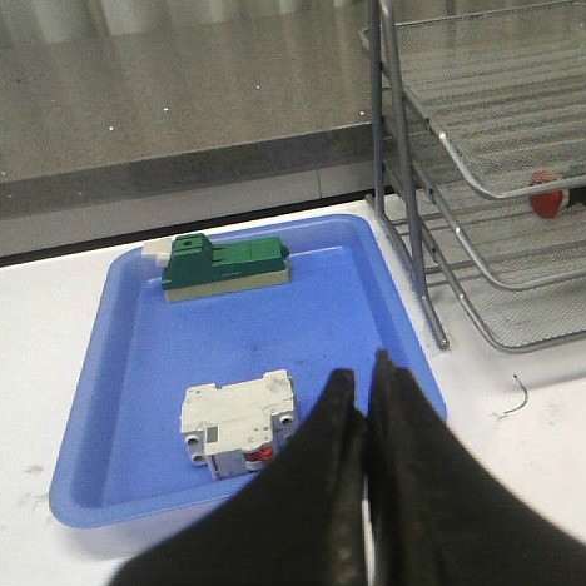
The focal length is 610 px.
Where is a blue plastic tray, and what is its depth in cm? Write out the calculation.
Pixel: (123, 468)
Opposite edges: (74, 399), (406, 316)
Apparent size = √((406 - 74)² + (399 - 316)²) = 342 px
Actual size ≈ 26.0 cm
Distance from the camera = focal length × actual size / apparent size = 610 × 26.0 / 342 = 46.4 cm
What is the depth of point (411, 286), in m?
0.590
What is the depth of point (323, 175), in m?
0.723
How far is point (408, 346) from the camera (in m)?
0.477
